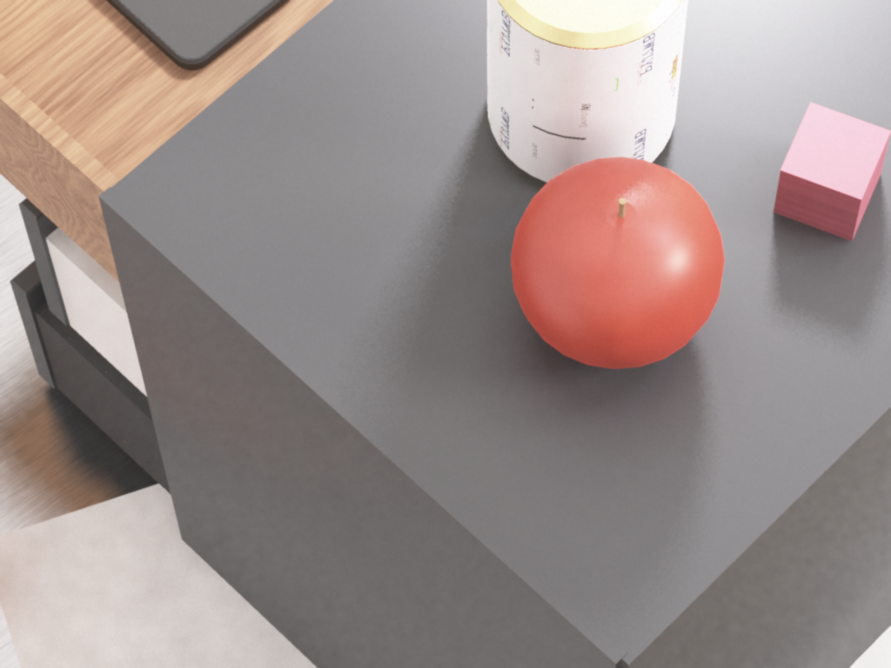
**Question:** which of the block at pixel 831,171 and the surface at 284,598 does the camera see from farther away
**Answer:** The surface at 284,598

**Question:** Can you tell if the surface at 249,431 is more than 0.69 meters away from the camera? Write 1 for yes and 0 for no.
**Answer:** 1

**Question:** What's the distance to the surface at 353,597 from the camera position?
**Answer:** 1.278 meters

**Question:** What's the distance to the surface at 386,429 from the camera position?
**Answer:** 1.101 meters

**Question:** Would you say the surface at 827,380 lies more than 1.8 meters from where the camera is? Write 1 for yes and 0 for no.
**Answer:** 0

